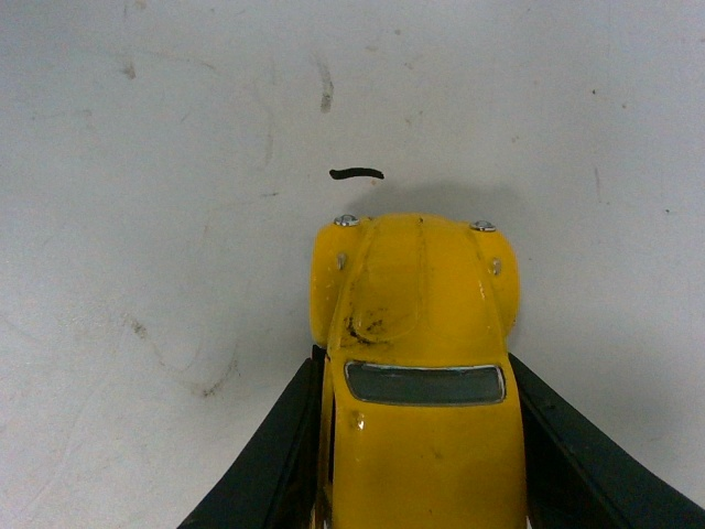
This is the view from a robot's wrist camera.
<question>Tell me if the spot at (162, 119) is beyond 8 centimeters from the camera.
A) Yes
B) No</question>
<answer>A</answer>
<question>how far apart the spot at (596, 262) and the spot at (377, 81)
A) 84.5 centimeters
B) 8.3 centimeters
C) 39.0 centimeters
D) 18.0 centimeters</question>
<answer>B</answer>
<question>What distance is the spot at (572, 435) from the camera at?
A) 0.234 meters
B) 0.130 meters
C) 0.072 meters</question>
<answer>C</answer>
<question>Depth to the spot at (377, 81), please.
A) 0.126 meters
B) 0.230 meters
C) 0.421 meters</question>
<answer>A</answer>
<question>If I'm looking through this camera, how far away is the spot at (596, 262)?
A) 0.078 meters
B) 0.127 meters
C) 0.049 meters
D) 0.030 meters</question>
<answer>B</answer>
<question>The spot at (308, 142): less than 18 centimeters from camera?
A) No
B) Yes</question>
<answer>B</answer>
